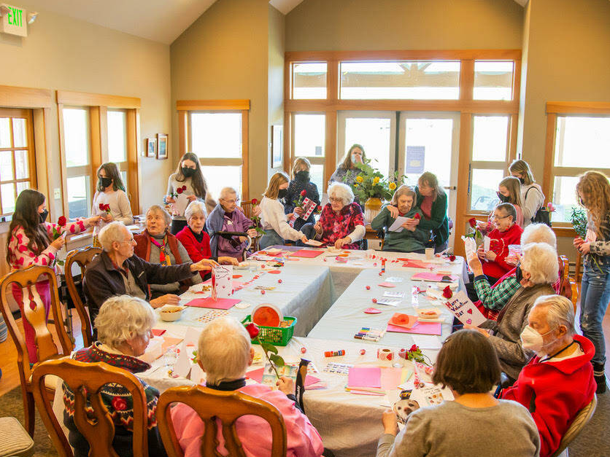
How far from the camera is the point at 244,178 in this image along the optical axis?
29.3 feet

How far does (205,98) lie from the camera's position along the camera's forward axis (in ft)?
28.7

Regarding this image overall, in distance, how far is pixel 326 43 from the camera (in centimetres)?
902

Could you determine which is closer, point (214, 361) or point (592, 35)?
point (214, 361)

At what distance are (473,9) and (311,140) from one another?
280 centimetres

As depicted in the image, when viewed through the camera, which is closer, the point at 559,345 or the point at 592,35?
the point at 559,345

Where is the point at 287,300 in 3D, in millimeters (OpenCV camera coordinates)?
(-118, 479, 4149)

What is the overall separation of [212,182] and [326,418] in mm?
6789

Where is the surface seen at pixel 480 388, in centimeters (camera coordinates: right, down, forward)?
(57, 52, 203)

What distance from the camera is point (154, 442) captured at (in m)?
2.39

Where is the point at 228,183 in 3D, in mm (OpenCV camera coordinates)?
(-1114, -649, 9145)

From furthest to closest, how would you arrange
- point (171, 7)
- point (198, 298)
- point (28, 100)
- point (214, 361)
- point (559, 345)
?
point (171, 7), point (28, 100), point (198, 298), point (559, 345), point (214, 361)

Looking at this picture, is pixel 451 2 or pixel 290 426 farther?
pixel 451 2

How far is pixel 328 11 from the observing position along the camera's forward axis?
29.4 feet

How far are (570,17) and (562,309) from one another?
6325 mm

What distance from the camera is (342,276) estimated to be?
5.34m

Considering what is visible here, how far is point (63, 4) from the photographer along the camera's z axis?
6.27m

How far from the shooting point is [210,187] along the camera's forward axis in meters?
9.06

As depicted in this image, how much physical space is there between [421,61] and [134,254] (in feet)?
18.7

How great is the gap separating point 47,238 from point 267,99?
4445 millimetres

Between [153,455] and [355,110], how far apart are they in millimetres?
7286

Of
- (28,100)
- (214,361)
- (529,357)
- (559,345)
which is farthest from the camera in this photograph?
(28,100)

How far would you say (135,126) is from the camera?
7.96 metres
